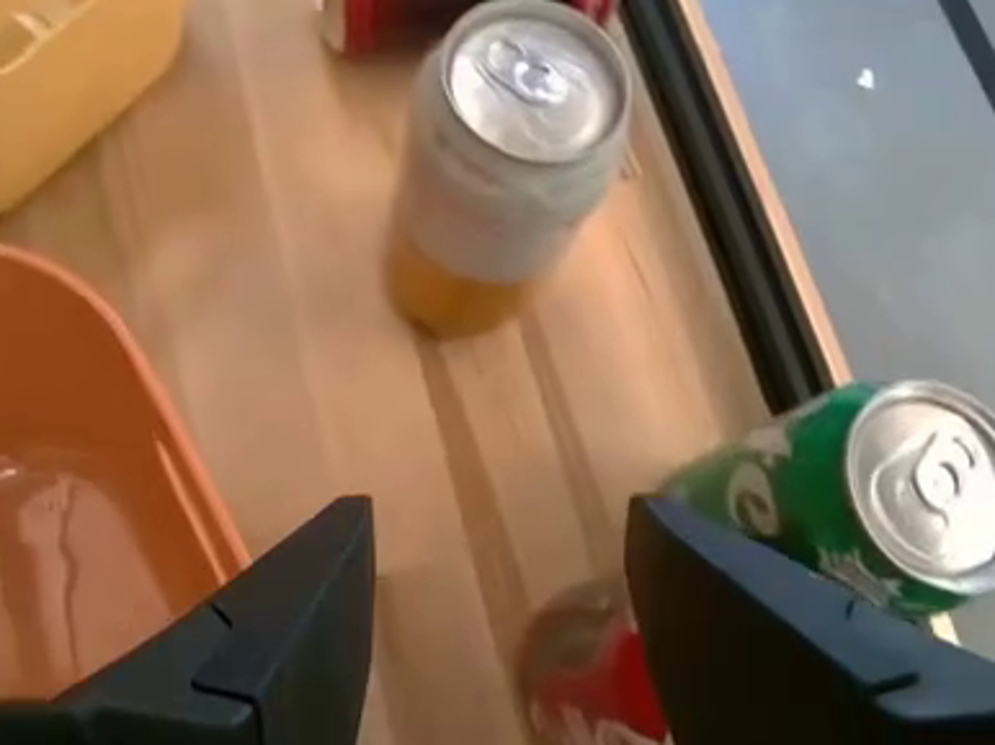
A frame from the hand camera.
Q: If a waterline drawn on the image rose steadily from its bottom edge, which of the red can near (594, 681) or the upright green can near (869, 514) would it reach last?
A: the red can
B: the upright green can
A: B
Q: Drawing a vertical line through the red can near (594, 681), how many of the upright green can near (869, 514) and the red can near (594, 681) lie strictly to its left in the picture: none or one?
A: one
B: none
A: B
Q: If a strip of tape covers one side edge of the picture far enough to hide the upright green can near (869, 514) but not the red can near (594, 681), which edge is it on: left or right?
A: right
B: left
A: A
